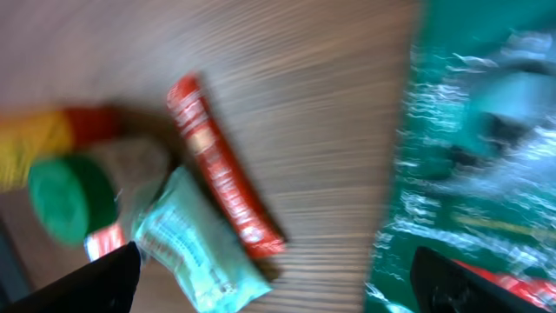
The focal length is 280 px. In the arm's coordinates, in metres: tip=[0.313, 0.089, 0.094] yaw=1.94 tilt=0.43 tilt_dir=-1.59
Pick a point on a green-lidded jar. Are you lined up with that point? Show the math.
Green-lidded jar: pixel (72, 195)
Going straight down, the gripper lands at: (338, 169)
Offset right in the picture ≈ -0.155 m
Offset up in the picture ≈ -0.015 m
Picture right, in the arm's axes = (cos(yaw), sin(yaw)) = (cos(1.94), sin(1.94)) = (-0.361, 0.933)
Picture up, in the arm's axes = (-sin(yaw), cos(yaw)) = (-0.933, -0.361)
Move = offset right · picture right + offset up · picture up = -0.155 · (-0.361, 0.933) + (-0.015) · (-0.933, -0.361) = (0.070, -0.139) m
New position = tip + move = (0.313, 0.089) + (0.070, -0.139) = (0.383, -0.050) m
Length of the move = √(0.070² + (-0.139)²) = 0.156 m
Lined up (within 0.02 m)? 0.156 ≥ 0.02, so no
